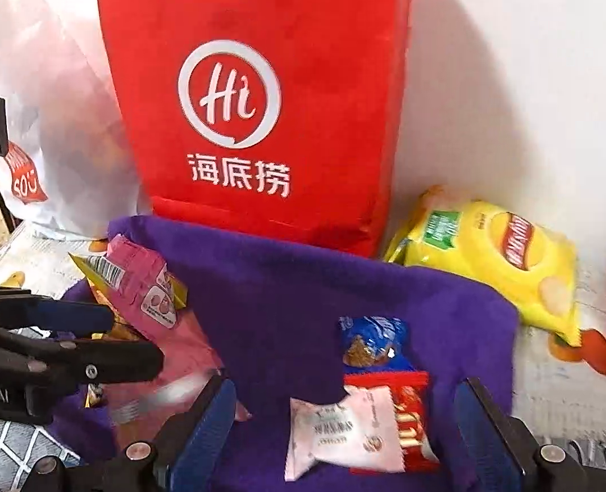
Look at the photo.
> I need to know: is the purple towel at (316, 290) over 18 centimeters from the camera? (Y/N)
Y.
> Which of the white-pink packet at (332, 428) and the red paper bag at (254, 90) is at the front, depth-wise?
The white-pink packet is nearer.
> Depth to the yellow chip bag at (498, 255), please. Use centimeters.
Close to 26.2 centimeters.
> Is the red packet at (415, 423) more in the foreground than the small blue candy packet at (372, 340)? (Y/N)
Y.
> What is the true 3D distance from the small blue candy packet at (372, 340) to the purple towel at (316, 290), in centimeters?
Approximately 6.7 centimeters.
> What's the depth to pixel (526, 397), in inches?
8.1 inches, roughly.
